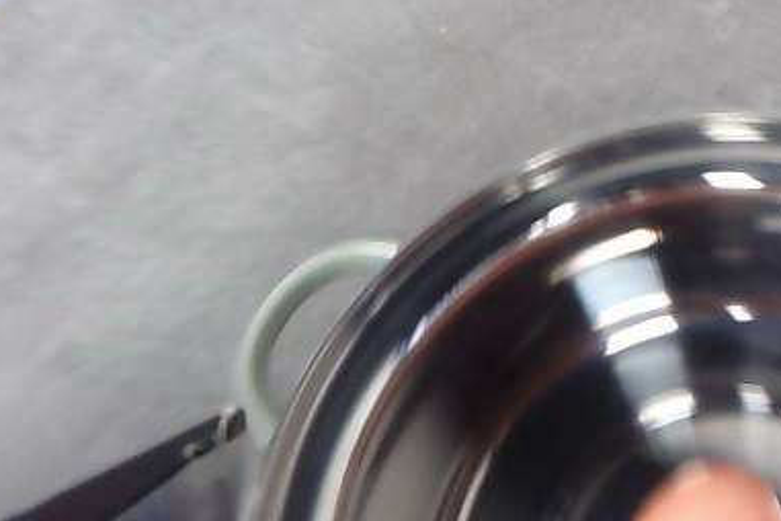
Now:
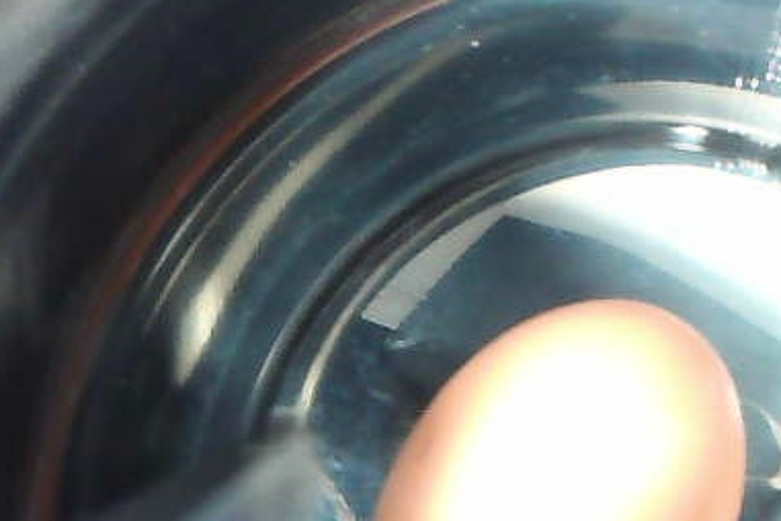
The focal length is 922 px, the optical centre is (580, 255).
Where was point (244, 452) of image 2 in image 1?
on the gripper
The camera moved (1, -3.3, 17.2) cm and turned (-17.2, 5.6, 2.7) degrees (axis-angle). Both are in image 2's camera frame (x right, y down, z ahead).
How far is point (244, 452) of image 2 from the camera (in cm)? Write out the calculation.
Match in image 1: it moves with the camera, so can't triangulate
Estimated depth ≈ 11.5 cm
